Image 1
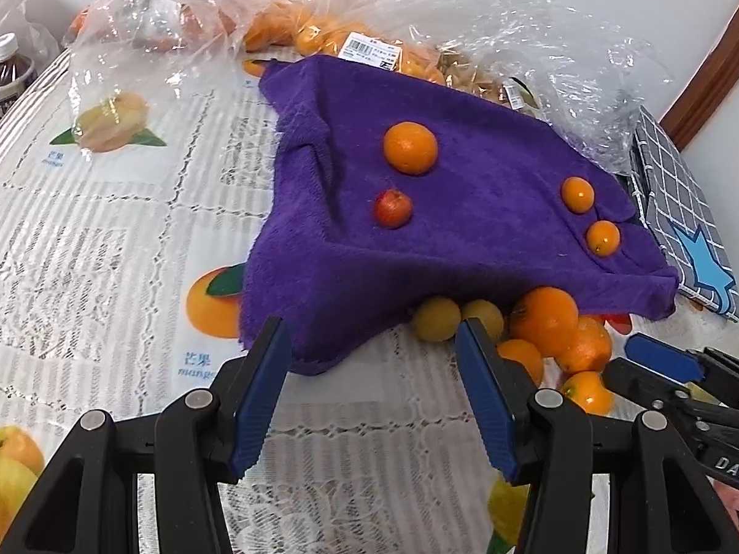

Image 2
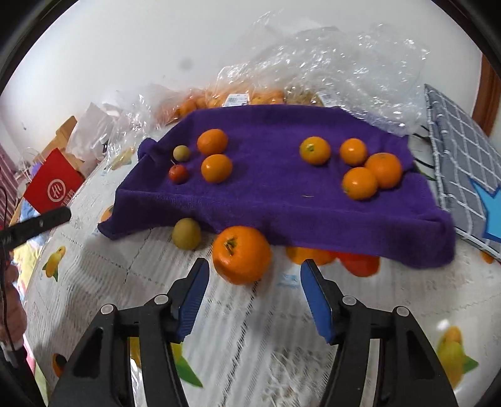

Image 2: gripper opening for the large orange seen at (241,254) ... 1.6 inches
